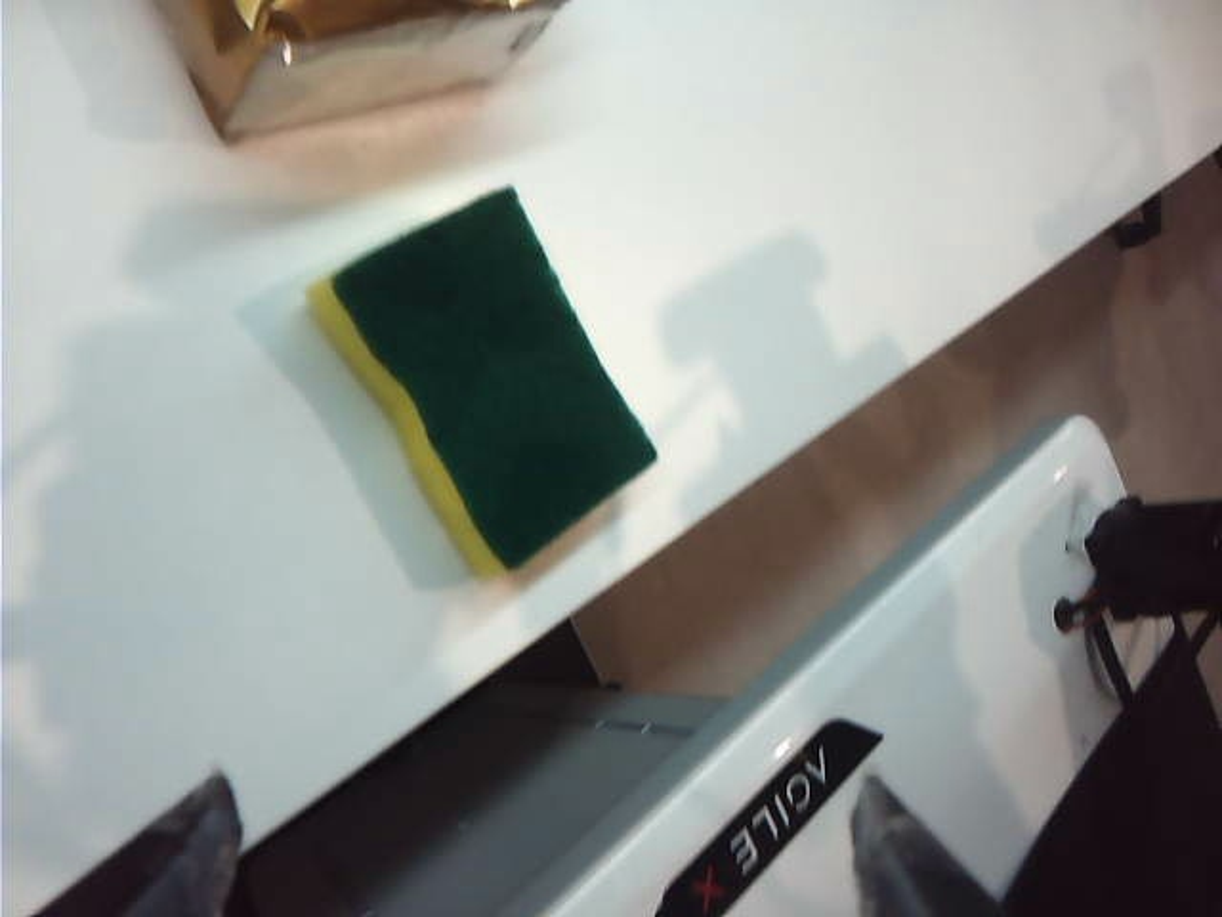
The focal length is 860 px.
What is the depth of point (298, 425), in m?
0.263
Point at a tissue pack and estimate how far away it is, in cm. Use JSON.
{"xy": [354, 58], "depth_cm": 23.7}
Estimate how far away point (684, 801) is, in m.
0.333
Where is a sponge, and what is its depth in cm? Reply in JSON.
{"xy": [485, 373], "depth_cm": 26.7}
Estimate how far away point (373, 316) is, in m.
0.248
